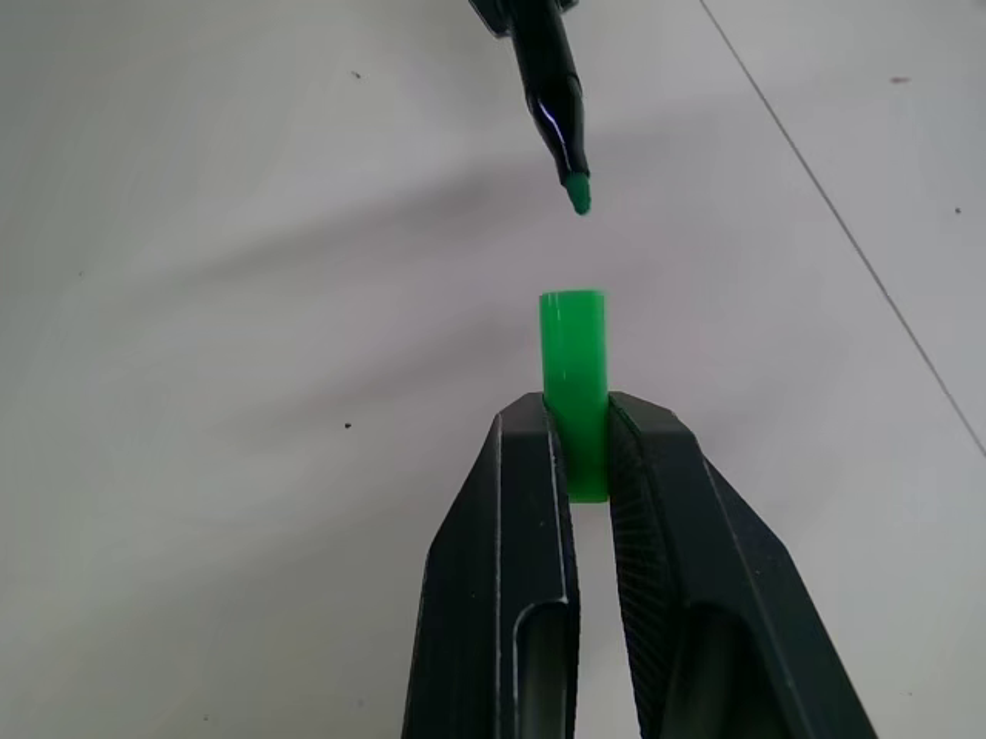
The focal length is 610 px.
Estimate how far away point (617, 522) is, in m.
0.086
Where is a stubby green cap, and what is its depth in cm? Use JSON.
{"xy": [575, 377], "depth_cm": 9.4}
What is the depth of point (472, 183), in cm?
21.3
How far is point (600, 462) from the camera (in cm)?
9.2
